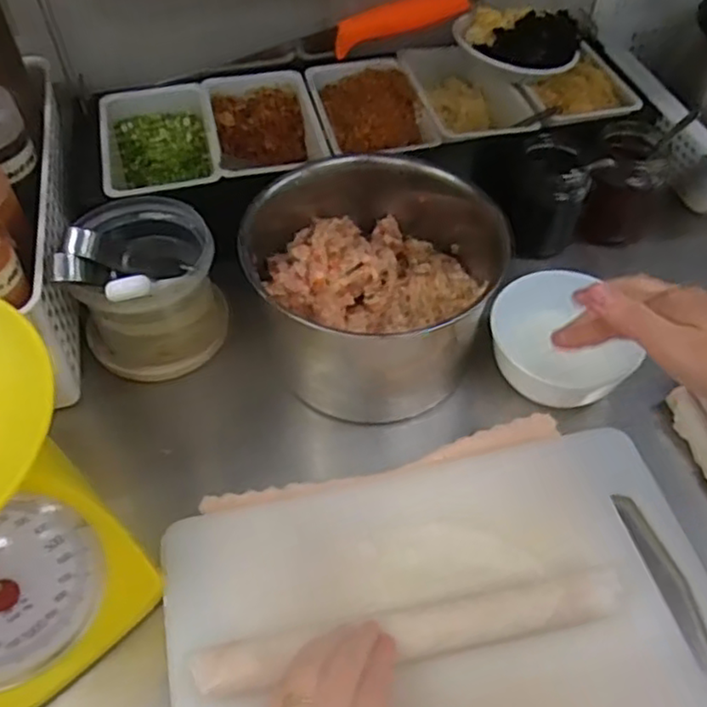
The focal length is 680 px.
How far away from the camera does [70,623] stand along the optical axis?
385 mm

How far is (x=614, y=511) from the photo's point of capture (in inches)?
17.20

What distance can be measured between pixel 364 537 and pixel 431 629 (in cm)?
7.5

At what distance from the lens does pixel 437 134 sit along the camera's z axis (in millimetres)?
564

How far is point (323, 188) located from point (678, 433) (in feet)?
1.048

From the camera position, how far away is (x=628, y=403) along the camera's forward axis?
0.509m

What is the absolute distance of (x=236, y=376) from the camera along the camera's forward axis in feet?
1.843

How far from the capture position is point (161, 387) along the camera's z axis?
21.57 inches

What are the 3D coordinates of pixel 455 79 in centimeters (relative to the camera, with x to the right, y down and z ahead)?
(9.8, -26.4, 65.6)

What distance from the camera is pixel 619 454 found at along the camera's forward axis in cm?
46.8

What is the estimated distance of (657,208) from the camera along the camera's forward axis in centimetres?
63.6

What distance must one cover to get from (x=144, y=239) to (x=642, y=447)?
400 millimetres

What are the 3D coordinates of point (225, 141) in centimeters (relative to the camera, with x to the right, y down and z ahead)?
(-11.1, -18.4, 59.1)

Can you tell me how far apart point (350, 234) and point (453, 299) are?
0.095 meters

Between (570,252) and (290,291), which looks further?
(570,252)

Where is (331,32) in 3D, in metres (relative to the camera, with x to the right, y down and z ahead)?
(-0.019, -0.287, 0.609)

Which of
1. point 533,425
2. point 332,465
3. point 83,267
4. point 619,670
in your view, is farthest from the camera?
point 332,465

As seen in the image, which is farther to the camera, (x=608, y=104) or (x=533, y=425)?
(x=608, y=104)

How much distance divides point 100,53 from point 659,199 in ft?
1.760

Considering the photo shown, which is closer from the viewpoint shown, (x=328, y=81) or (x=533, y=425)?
(x=533, y=425)

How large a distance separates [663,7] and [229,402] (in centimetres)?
60.0

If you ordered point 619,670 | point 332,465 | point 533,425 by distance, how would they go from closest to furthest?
point 619,670 → point 533,425 → point 332,465

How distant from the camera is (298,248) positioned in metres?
0.472
